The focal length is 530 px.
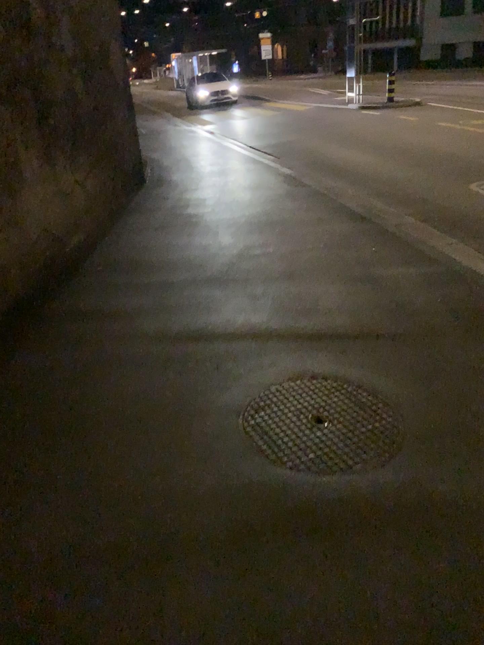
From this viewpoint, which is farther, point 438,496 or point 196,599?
point 438,496

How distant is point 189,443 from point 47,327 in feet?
5.22

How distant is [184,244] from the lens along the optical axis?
15.9ft

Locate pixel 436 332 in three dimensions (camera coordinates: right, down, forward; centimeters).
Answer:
(112, 10, 308)

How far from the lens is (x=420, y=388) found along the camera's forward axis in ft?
8.43

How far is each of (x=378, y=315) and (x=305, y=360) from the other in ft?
2.40

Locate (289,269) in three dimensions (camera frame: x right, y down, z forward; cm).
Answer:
(38, -36, 416)

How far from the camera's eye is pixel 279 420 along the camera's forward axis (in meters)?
2.40

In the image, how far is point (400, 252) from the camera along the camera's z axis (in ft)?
14.6

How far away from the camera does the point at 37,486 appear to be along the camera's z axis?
210cm

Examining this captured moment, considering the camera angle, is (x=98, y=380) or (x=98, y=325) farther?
(x=98, y=325)

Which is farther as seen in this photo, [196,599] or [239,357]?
[239,357]

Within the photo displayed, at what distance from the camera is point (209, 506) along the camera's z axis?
6.35 feet

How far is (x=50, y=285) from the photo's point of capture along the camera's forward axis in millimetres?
4152

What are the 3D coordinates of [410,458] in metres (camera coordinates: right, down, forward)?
(0.67, 0.57, 2.12)

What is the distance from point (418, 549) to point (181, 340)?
1809 mm

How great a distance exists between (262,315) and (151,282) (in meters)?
1.06

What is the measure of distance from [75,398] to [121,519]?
0.90m

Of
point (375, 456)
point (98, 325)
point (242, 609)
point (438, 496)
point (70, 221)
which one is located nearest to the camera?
point (242, 609)

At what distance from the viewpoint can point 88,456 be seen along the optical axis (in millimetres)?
2246

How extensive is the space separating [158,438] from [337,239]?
3021mm

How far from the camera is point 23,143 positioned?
413cm

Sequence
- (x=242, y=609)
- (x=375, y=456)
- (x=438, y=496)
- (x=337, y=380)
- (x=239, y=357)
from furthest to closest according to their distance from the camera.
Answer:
1. (x=239, y=357)
2. (x=337, y=380)
3. (x=375, y=456)
4. (x=438, y=496)
5. (x=242, y=609)
